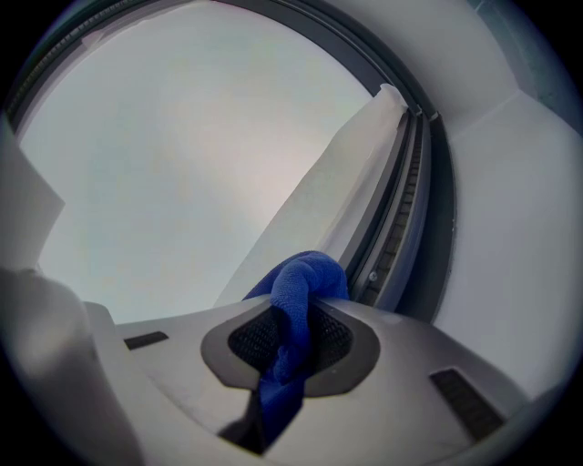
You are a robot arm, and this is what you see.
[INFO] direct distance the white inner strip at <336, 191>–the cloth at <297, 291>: 4.5 inches
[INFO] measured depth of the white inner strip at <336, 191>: 5.9 inches
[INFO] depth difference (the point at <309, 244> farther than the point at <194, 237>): 1.3 inches
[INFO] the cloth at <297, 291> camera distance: 3.5 inches
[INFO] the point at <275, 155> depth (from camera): 5.2 inches
